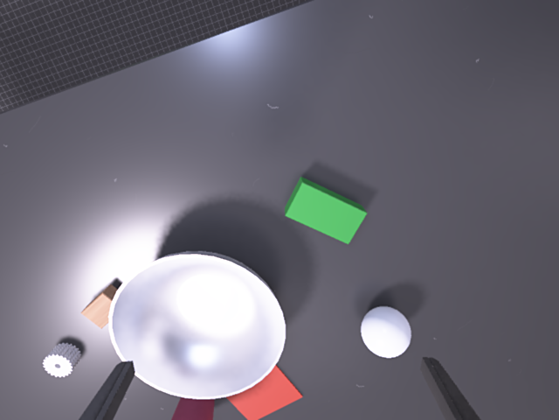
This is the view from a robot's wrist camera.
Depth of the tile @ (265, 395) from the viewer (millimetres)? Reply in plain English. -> Somewhere near 463 mm.
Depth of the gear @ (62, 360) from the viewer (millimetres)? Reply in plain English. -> Somewhere near 415 mm.
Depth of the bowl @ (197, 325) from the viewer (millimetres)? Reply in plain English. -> Somewhere near 420 mm.
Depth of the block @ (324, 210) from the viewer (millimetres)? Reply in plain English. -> Somewhere near 347 mm.
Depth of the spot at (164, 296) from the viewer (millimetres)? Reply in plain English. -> Somewhere near 401 mm.
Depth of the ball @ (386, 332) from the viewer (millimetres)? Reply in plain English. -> Somewhere near 371 mm.
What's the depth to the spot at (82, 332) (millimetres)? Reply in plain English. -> The camera is 427 mm from the spot at (82, 332).
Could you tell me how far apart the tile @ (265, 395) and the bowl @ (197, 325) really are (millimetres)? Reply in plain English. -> Close to 148 mm.
